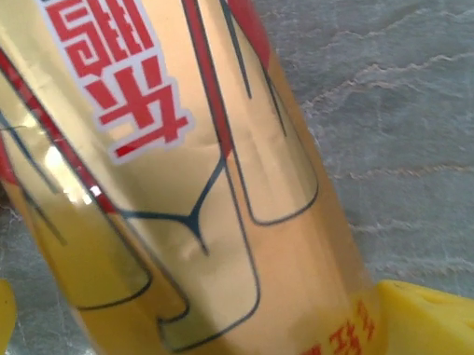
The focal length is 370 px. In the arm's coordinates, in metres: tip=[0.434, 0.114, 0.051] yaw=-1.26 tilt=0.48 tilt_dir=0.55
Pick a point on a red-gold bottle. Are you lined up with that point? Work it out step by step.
Red-gold bottle: at (147, 142)
Spot straight below the gripper: (191, 297)
Offset right in the image ≈ -0.004 m
Offset up in the image ≈ 0.038 m
Image right, in the arm's axes = (cos(yaw), sin(yaw)) = (cos(-1.26), sin(-1.26)) = (0.306, -0.952)
Image up, in the arm's axes = (-sin(yaw), cos(yaw)) = (0.952, 0.306)
Move = offset right × image right + offset up × image up = -0.004 × (0.306, -0.952) + 0.038 × (0.952, 0.306) = (0.035, 0.015) m
Goal = tip + move = (0.434, 0.114) + (0.035, 0.015) = (0.469, 0.129) m
Length of the move = √(0.035² + 0.015²) = 0.038 m
Lined up (within 0.02 m)? 0.038 ≥ 0.02, so no
